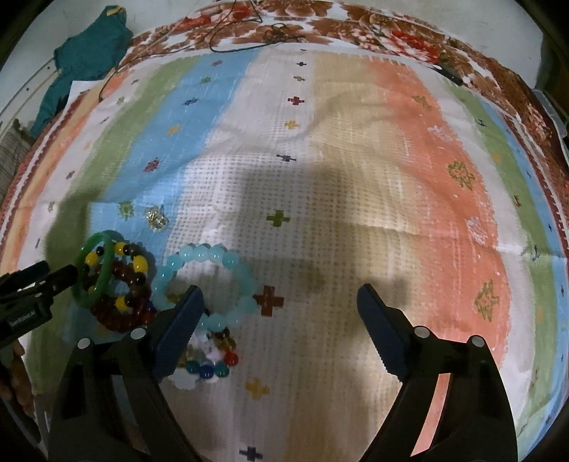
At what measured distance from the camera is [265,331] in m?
0.126

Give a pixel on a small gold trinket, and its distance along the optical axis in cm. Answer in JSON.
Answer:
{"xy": [155, 216], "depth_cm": 16.3}

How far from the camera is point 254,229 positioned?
15.3 centimetres

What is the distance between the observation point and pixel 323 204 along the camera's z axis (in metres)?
0.158

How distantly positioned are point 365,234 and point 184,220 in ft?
0.452

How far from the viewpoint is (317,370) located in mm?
115

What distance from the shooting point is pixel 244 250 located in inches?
5.82

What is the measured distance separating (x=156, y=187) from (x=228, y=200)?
7.8 cm

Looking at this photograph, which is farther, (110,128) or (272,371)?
(110,128)

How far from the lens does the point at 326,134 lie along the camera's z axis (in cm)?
19.2

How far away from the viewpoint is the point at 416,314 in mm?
126

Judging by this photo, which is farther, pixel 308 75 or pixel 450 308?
pixel 308 75

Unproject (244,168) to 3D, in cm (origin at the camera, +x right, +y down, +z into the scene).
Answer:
(-3.3, -5.2, 17.4)

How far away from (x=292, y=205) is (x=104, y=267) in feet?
0.523

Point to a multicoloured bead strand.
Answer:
(213, 359)

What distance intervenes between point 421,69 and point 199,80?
1.475 feet

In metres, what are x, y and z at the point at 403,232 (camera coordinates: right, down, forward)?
(0.091, 0.001, 0.150)

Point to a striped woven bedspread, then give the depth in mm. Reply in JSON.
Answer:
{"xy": [355, 160], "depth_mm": 178}

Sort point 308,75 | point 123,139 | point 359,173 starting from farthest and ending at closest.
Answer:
1. point 308,75
2. point 123,139
3. point 359,173

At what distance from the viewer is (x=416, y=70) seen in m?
0.295

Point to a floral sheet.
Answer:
[391,21]

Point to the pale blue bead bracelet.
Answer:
(210, 284)
